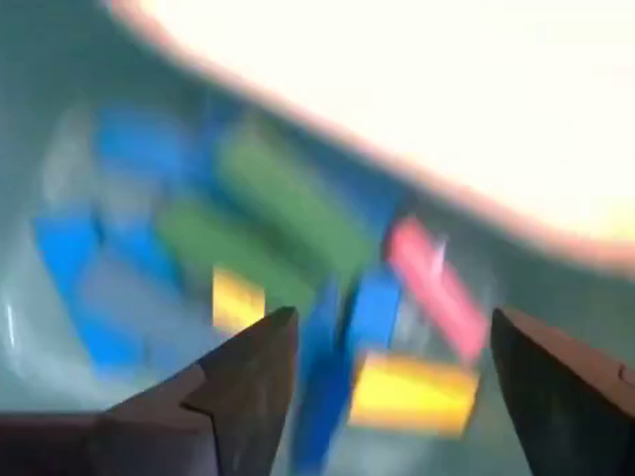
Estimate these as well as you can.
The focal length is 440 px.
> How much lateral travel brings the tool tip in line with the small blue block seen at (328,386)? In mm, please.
25 millimetres left or so.
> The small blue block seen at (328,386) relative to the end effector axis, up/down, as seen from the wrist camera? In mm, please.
That's 100 millimetres down, gripper frame.
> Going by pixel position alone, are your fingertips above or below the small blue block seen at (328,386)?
The fingertips appear above the small blue block seen at (328,386) in the camera image.
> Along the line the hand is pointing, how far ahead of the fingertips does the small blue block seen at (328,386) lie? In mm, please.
Around 102 millimetres forward.
